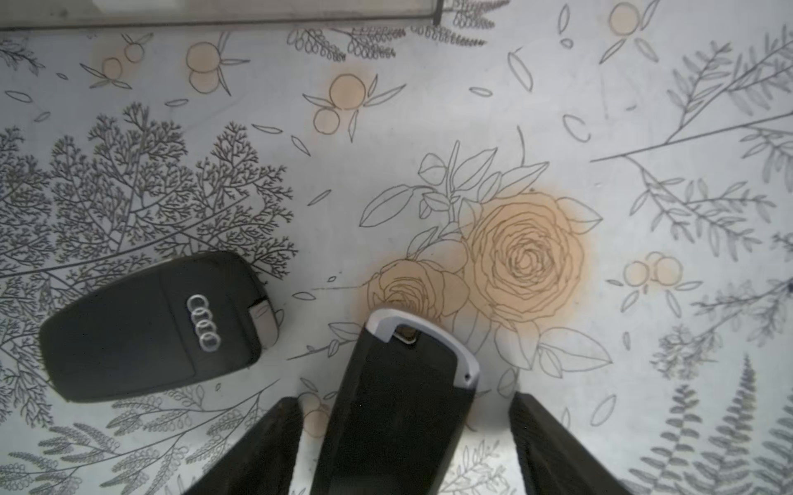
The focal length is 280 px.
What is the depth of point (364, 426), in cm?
8.5
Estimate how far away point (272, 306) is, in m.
0.096
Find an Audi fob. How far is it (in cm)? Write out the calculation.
Location: (411, 375)
Edge pixels: (337, 396), (459, 438)
Span in the image = √((459 - 337)² + (438 - 396)²) = 129 px
Physical span ≈ 4.0 cm
Distance from the camera = focal length · physical span / span in the image = 280 · 4.0 / 129 = 8.7 cm
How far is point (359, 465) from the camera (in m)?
0.086
